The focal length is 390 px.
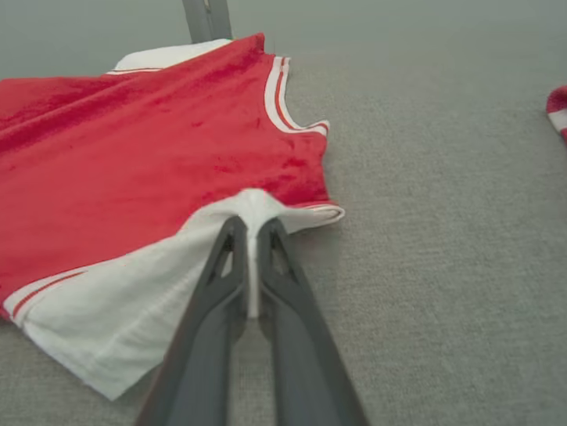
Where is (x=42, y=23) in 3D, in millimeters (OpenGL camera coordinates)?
(-429, 340, -625)

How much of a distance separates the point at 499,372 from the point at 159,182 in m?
0.189

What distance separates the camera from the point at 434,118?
0.281 meters

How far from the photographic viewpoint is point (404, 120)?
0.281 meters

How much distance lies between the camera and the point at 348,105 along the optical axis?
301 millimetres

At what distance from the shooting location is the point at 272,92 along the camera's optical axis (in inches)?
12.29

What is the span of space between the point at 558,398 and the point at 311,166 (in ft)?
0.477

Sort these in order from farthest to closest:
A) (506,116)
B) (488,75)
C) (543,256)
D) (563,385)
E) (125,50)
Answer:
1. (125,50)
2. (488,75)
3. (506,116)
4. (543,256)
5. (563,385)

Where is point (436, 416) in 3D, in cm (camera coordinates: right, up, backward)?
(5.6, -7.6, -15.3)

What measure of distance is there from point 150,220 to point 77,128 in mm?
130

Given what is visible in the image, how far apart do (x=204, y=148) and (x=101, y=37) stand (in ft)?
1.862

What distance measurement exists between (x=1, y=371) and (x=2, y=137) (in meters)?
0.178

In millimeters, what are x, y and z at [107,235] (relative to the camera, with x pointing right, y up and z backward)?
(-94, -12, -198)

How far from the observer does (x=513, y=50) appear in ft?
1.201

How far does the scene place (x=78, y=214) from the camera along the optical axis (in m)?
0.211

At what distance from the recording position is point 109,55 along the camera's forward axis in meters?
0.677

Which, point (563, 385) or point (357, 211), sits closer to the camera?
point (563, 385)

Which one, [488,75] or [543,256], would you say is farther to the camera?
[488,75]

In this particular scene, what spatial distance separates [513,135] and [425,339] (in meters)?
0.164

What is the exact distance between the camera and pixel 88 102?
290mm

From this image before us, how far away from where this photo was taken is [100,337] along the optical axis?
0.456 feet

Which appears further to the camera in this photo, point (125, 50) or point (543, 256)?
point (125, 50)

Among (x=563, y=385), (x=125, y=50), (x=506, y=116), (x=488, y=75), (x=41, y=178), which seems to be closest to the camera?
(x=563, y=385)
